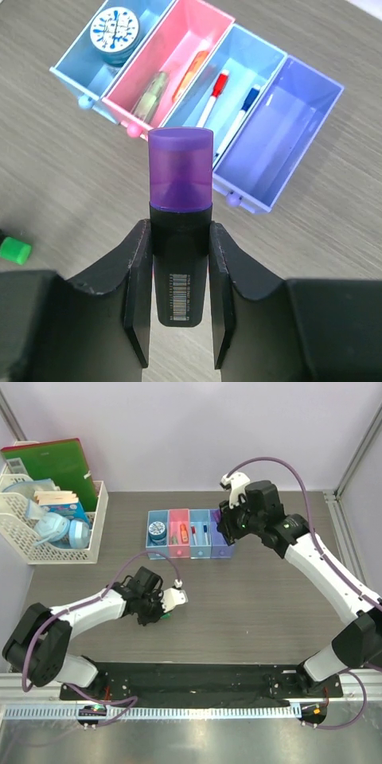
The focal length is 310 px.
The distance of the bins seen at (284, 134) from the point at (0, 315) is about 415 millimeters.
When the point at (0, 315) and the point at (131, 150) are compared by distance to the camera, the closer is the point at (0, 315).
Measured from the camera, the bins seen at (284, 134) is 411 millimeters away.
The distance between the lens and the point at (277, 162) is 407 millimeters.
